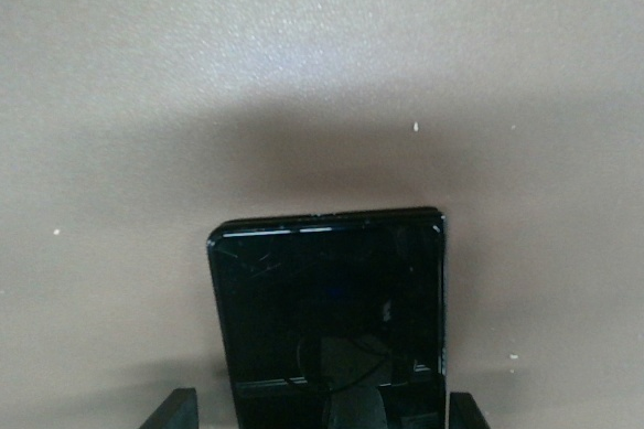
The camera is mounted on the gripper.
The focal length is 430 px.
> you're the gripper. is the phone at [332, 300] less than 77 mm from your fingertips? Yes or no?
yes
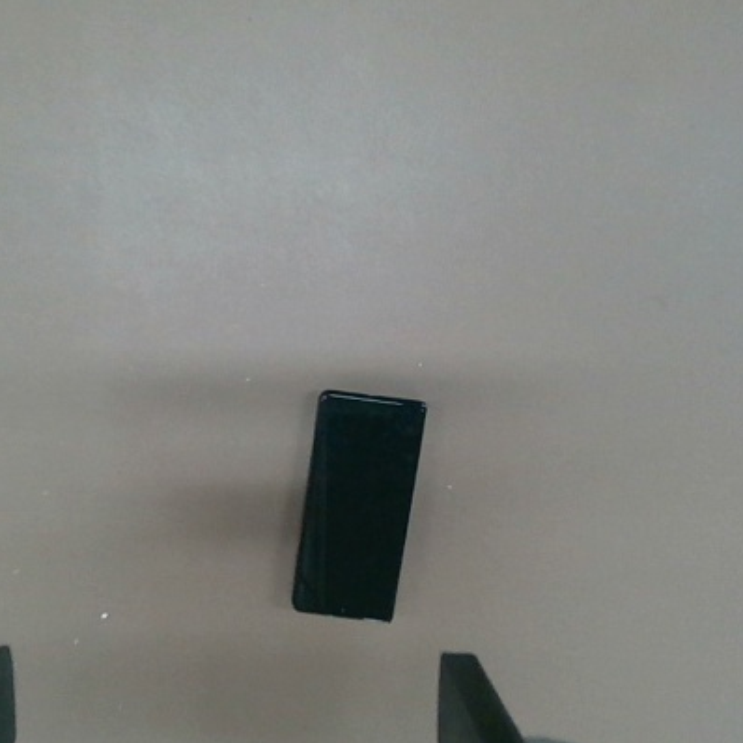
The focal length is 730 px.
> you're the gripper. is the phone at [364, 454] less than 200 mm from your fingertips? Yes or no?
no
